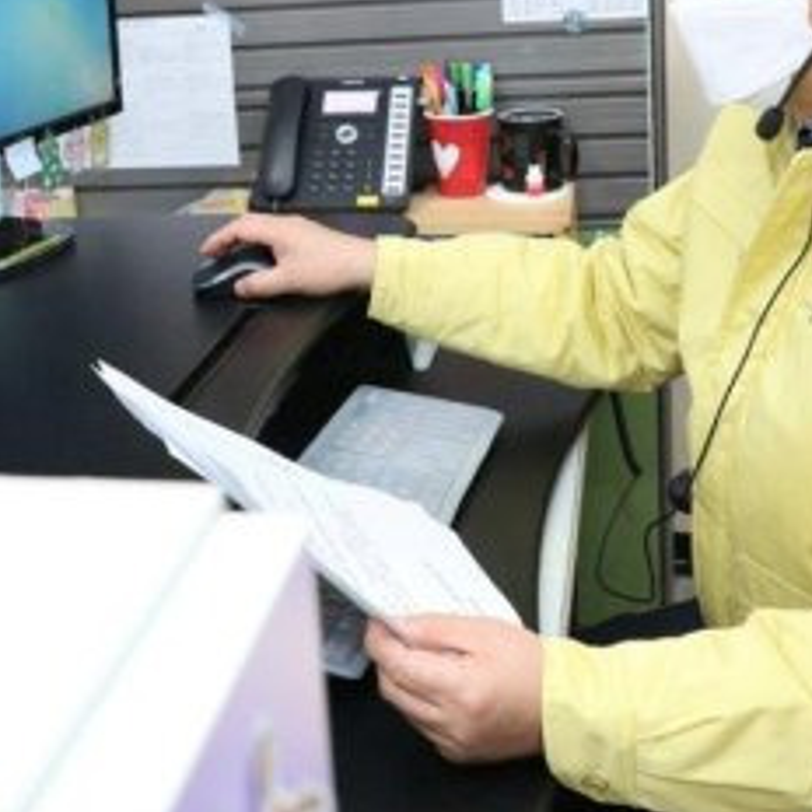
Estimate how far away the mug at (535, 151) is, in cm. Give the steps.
Edge pixels: (533, 107), (533, 195)
Physical size parallel to the image plane ≈ 10.3 cm
Size in the image = 195 − 107 = 88 px
Focal length ≈ 1540 px
Depth = focal length × physical size ÷ size in the image = 1540 × 10.3 ÷ 88 = 180.3 cm
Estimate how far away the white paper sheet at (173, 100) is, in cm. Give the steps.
Edge pixels: (176, 14), (176, 169)
Physical size parallel to the image plane ≈ 19.3 cm
Size in the image = 169 − 14 = 155 px
Depth = focal length × physical size ÷ size in the image = 1540 × 19.3 ÷ 155 = 191.8 cm
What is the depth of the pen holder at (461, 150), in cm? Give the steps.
Edge pixels: (461, 114), (461, 198)
Physical size parallel to the image plane ≈ 9.9 cm
Size in the image = 198 − 114 = 84 px
Depth = focal length × physical size ÷ size in the image = 1540 × 9.9 ÷ 84 = 181.5 cm
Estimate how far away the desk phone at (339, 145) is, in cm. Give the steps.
Edge pixels: (261, 145), (426, 145)
Physical size parallel to the image plane ≈ 19.5 cm
Size in the image = 426 − 261 = 165 px
Depth = focal length × physical size ÷ size in the image = 1540 × 19.5 ÷ 165 = 182.0 cm
